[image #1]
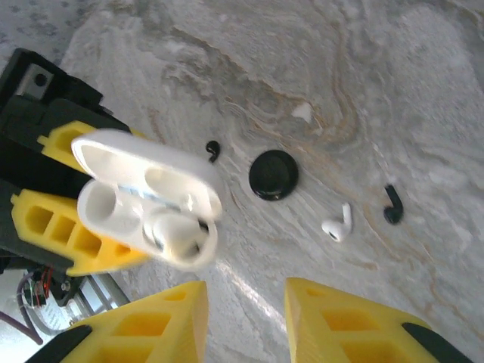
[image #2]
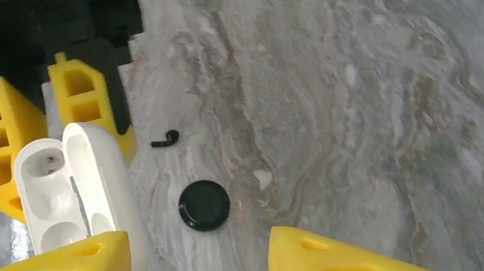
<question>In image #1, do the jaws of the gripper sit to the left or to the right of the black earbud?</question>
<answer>Left.</answer>
